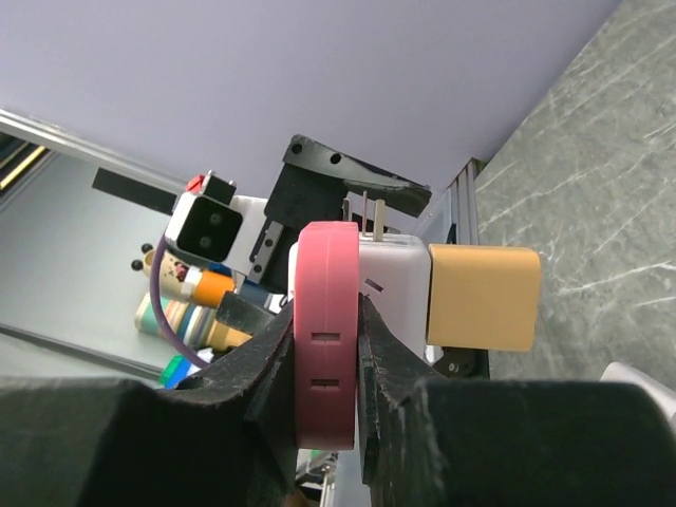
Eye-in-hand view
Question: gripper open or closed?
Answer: Closed on a pink piece

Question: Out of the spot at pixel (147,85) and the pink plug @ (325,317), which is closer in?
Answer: The pink plug @ (325,317).

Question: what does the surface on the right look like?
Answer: It's a grey, marble-look surface with pale veins.

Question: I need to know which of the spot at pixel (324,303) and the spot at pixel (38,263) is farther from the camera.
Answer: The spot at pixel (38,263).

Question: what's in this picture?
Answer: A wrist-camera view of dark gripper fingers around a pink block-like piece with two slots, with white and orange pieces behind it and another robot arm or gripper in the background.

